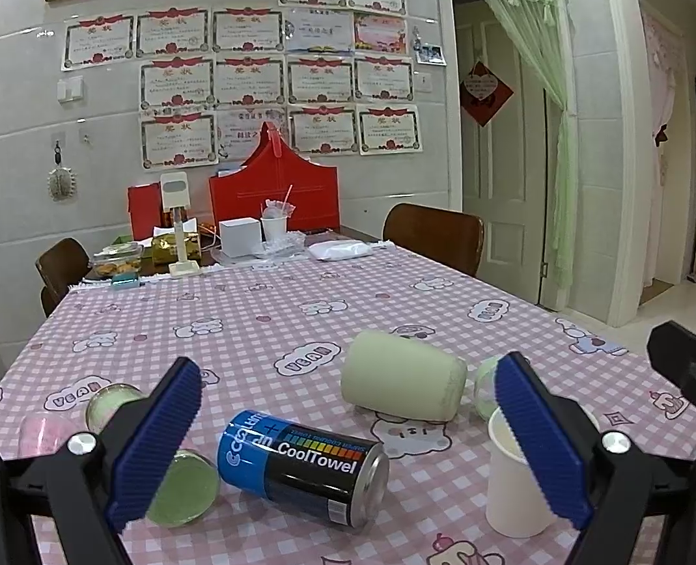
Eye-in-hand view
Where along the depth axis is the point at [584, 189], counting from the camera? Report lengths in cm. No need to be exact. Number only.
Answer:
200
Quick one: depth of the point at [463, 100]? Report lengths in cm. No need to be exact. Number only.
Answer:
233
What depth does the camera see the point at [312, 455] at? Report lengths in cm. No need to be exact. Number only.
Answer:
25
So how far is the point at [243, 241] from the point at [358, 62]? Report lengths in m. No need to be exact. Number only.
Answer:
0.90
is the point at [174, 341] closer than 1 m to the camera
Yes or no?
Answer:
yes
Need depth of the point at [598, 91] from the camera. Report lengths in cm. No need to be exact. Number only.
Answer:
174
